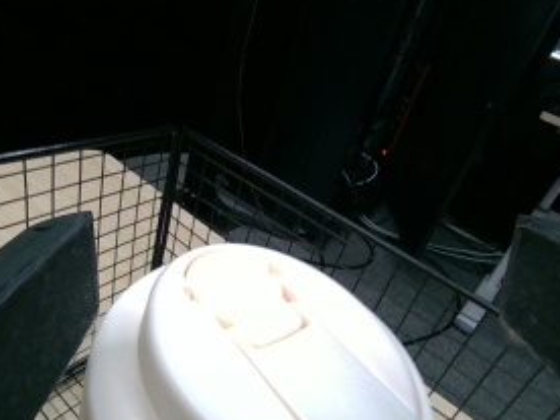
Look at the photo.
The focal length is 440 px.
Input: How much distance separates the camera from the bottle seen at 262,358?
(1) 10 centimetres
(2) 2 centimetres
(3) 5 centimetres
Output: (1)
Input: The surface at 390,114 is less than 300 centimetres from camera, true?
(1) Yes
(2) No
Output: (1)
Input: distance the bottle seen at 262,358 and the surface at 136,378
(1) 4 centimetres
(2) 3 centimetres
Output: (2)
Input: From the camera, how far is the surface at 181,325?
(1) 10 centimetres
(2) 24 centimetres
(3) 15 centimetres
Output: (1)
